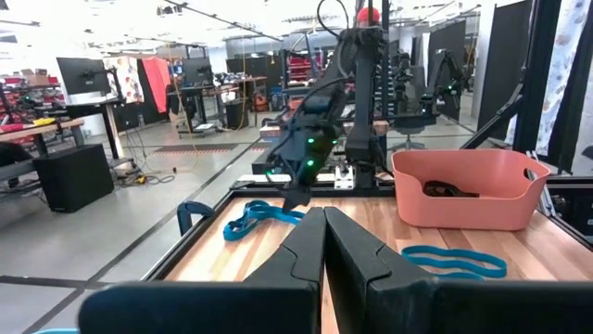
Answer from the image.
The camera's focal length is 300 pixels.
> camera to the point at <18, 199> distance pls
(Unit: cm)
approximately 350.2 cm
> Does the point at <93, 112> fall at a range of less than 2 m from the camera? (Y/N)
N
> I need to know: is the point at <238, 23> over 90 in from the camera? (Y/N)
Y
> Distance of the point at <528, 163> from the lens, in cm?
approximately 61.2 cm
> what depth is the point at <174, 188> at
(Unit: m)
approximately 3.533 m
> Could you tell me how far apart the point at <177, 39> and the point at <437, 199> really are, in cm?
approximately 570.0 cm
